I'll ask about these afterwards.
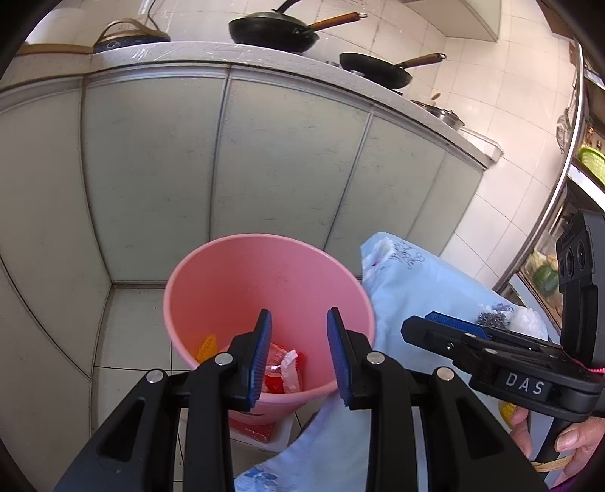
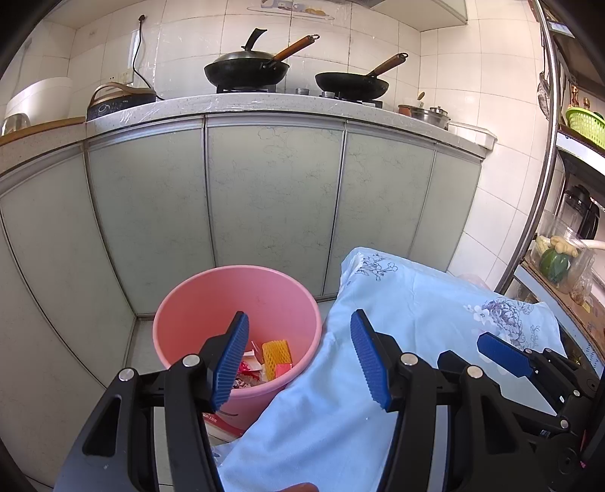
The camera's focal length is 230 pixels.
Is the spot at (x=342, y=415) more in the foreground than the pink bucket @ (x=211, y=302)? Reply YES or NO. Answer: YES
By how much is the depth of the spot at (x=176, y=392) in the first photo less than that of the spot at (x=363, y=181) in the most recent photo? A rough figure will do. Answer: 65cm
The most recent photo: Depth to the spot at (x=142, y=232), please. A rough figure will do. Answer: About 59cm
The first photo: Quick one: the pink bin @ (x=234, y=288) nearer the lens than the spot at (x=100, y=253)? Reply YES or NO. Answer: YES
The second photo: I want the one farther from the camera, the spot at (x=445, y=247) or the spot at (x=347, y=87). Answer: The spot at (x=445, y=247)
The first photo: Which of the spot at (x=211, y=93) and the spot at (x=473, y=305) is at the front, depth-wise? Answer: The spot at (x=473, y=305)
